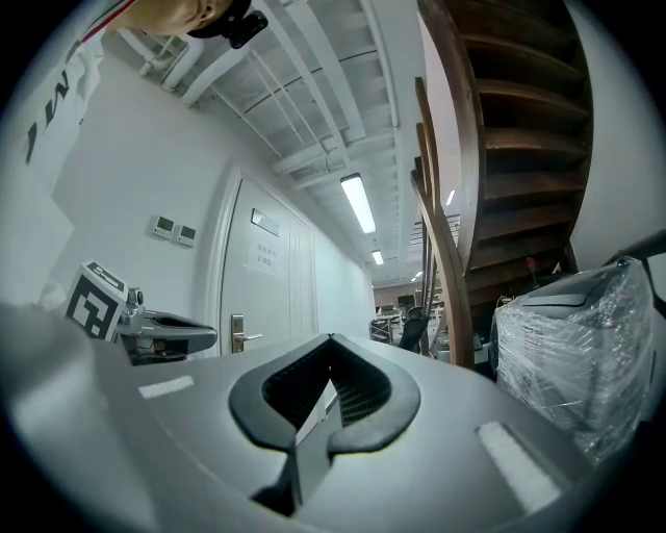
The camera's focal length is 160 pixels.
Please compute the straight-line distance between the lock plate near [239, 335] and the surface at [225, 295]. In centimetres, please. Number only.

22.8

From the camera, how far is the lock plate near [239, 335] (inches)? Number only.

28.2

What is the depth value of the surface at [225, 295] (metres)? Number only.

0.705

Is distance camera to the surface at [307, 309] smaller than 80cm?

No

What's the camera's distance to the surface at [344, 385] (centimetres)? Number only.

8.3

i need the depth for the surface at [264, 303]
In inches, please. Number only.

37.3

